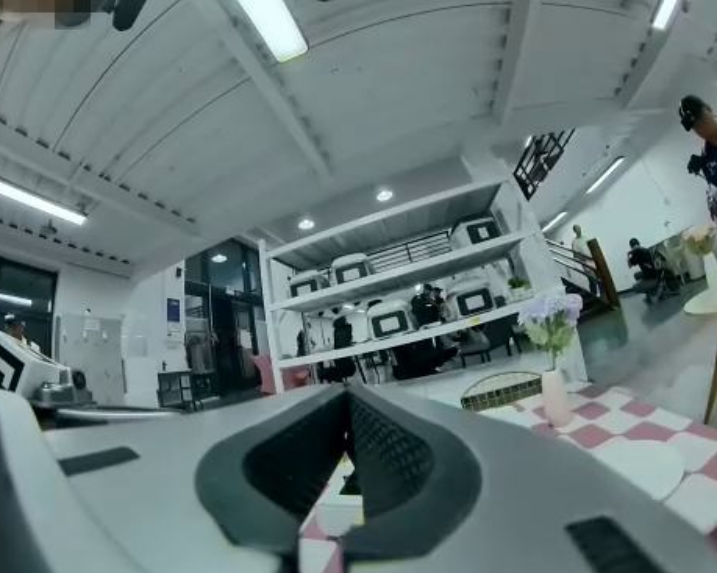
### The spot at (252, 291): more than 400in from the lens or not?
No

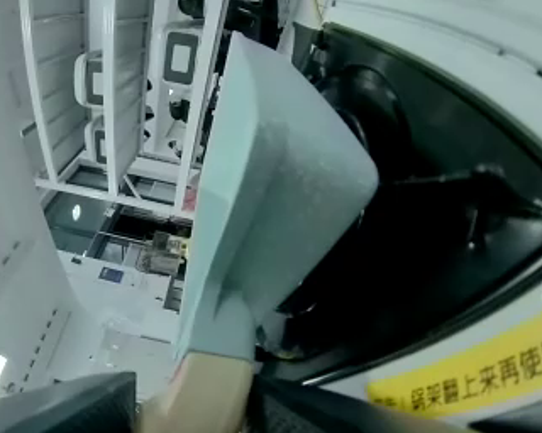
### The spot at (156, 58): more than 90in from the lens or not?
No

